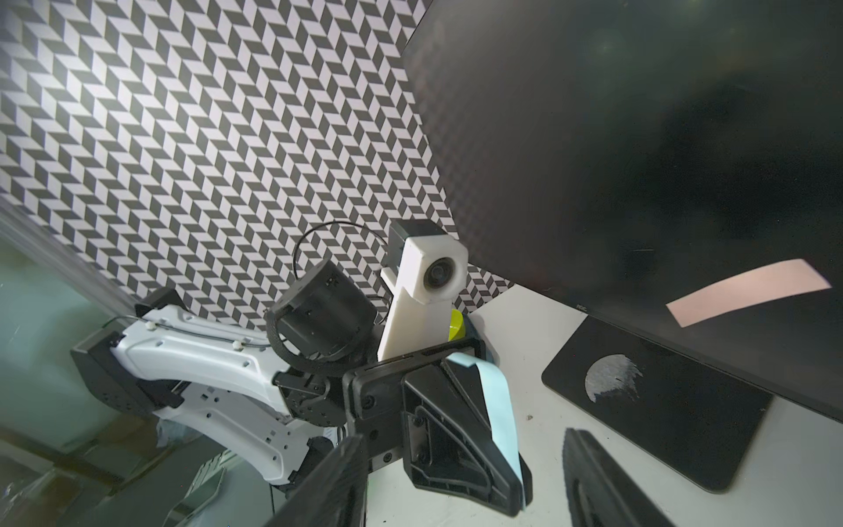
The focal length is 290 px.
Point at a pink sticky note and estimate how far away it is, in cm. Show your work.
Location: (786, 279)
Opposite edges: (742, 273), (751, 305)
Size in pixels = √((751 - 742)² + (305 - 273)²) = 33 px
True size ≈ 2.0 cm
Distance from the camera = focal length × true size / size in pixels = 290 × 2.0 / 33 = 17.6 cm
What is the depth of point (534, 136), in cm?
27.2
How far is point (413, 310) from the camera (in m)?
0.180
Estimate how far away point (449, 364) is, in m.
0.172
